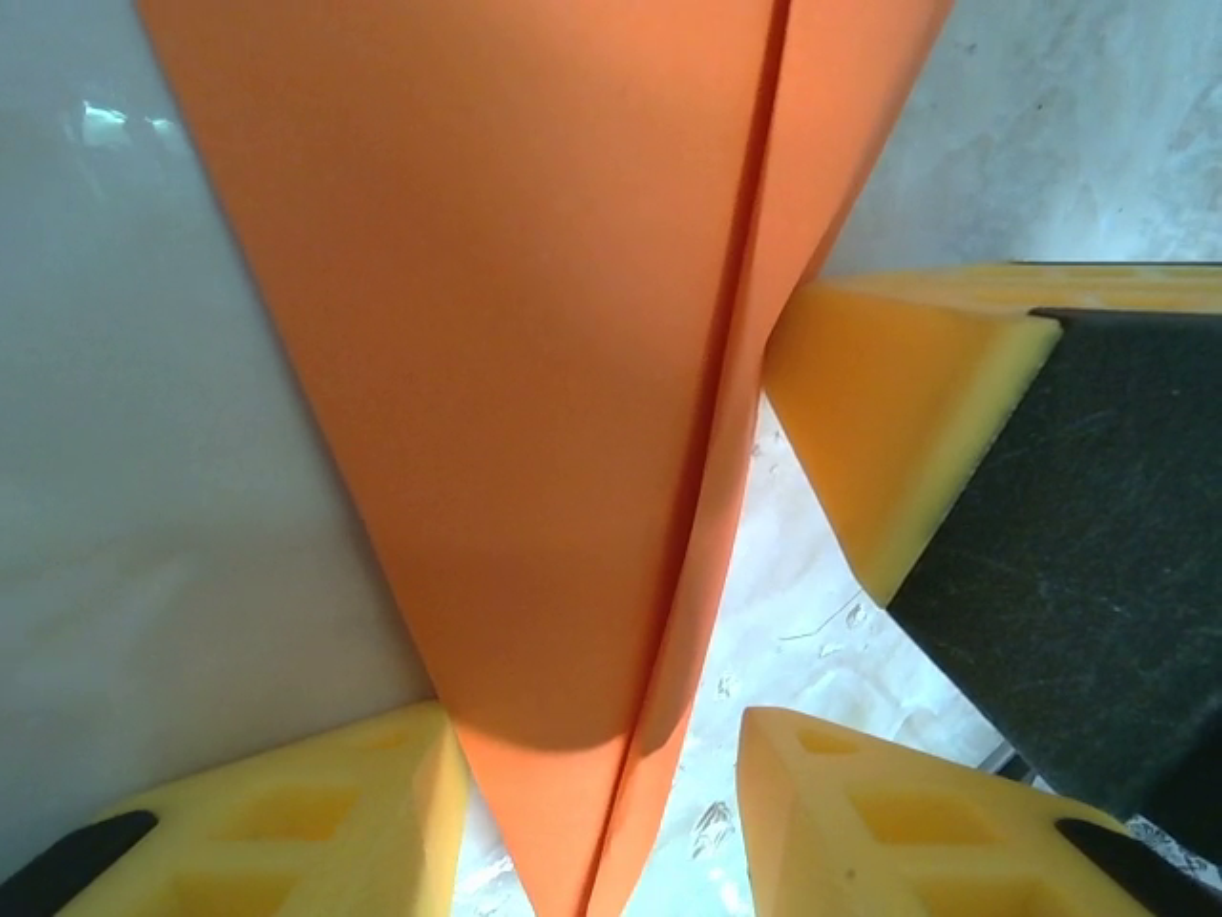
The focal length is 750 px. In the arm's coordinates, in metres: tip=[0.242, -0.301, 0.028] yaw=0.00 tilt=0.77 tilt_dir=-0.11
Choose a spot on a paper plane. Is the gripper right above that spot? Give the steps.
Paper plane: at (535, 383)
Going straight down, the gripper lands at: (542, 685)
Error right in the picture ≈ 0.003 m
Error up in the picture ≈ 0.043 m
Picture right, in the arm's axes = (cos(yaw), sin(yaw)) = (cos(0.00), sin(0.00)) = (1.000, 0.000)
Picture up, in the arm's axes = (-sin(yaw), cos(yaw)) = (0.000, 1.000)
Move = error right * picture right + error up * picture up = 0.003 * (1.000, 0.000) + 0.043 * (0.000, 1.000) = (0.003, 0.043) m
New position = tip + move = (0.242, -0.301) + (0.003, 0.043) = (0.245, -0.258) m
Length of the move = sqrt(0.003^2 + 0.043^2) = 0.043 m
Lined up (within 0.02 m)? 0.043 >= 0.02, so no
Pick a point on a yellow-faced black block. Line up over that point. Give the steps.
Yellow-faced black block: at (955, 440)
Going straight down, the gripper lands at: (542, 685)
Error right in the picture ≈ 0.023 m
Error up in the picture ≈ 0.043 m
Picture right, in the arm's axes = (cos(yaw), sin(yaw)) = (cos(0.00), sin(0.00)) = (1.000, 0.000)
Picture up, in the arm's axes = (-sin(yaw), cos(yaw)) = (0.000, 1.000)
Move = error right * picture right + error up * picture up = 0.023 * (1.000, 0.000) + 0.043 * (0.000, 1.000) = (0.023, 0.043) m
New position = tip + move = (0.242, -0.301) + (0.023, 0.043) = (0.265, -0.258) m
Length of the move = sqrt(0.023^2 + 0.043^2) = 0.049 m
Already lined up (within 0.02 m)? 0.049 >= 0.02, so no
